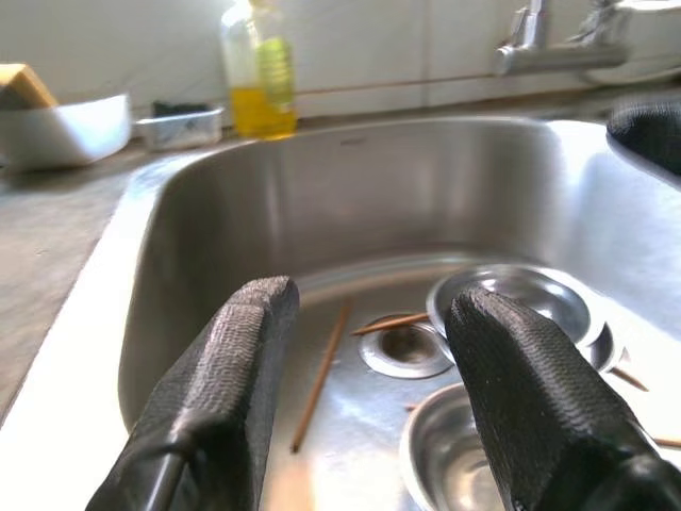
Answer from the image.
What's nearer the camera in this picture, pixel (20, 348) or pixel (561, 382)?
=> pixel (561, 382)
More than 84 cm between the camera and pixel (612, 193)? Write 1 for yes and 0 for no.
=> 0
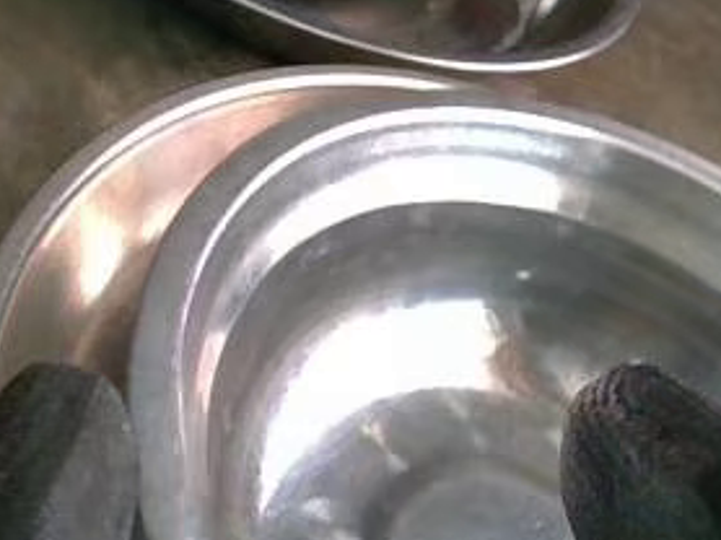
What's nearer the camera in this picture, pixel (405, 133) or pixel (112, 110)?
=> pixel (405, 133)
More than 10 cm between the camera and pixel (6, 76)? Write 1 for yes and 0 for no.
=> 1
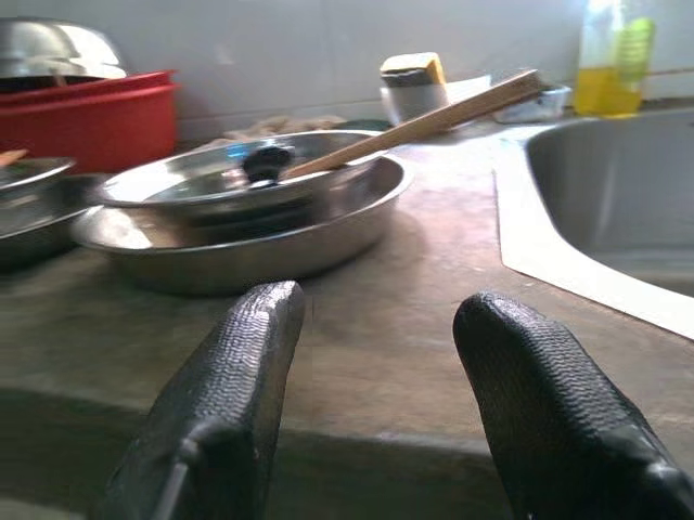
What's nearer the camera in this picture, pixel (244, 159) or pixel (601, 26)?
=> pixel (244, 159)
More than 20 cm between the camera and pixel (410, 239)? Write 1 for yes and 0 for no.
=> 1
